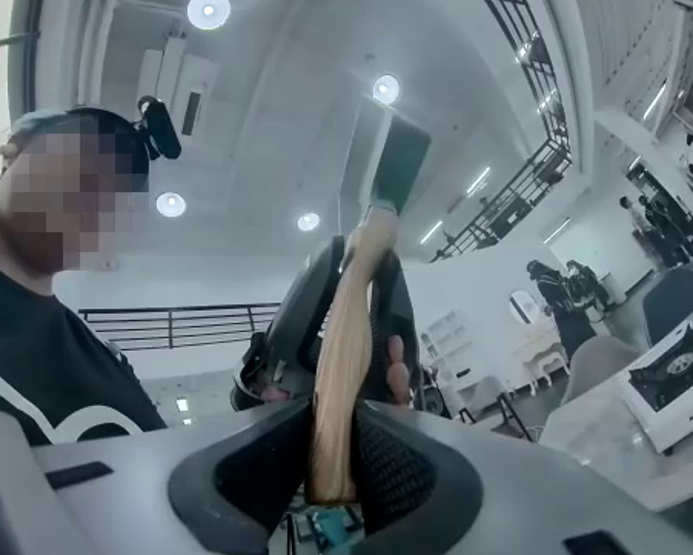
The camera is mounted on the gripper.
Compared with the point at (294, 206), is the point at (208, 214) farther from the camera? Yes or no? No
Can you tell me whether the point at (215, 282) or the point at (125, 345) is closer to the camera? The point at (125, 345)
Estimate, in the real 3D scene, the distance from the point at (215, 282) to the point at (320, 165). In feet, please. Around 11.2 feet
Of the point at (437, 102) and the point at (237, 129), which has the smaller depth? The point at (237, 129)
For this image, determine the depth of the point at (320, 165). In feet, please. Around 16.2 feet
